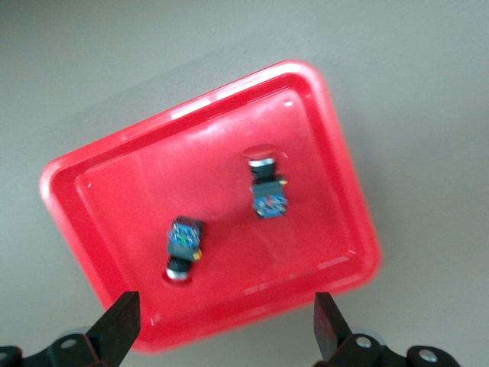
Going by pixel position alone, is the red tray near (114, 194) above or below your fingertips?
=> above
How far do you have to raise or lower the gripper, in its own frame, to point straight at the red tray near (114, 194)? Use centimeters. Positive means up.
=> 3.6
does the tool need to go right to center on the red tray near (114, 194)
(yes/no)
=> no
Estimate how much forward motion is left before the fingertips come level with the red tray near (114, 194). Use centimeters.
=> 19.6
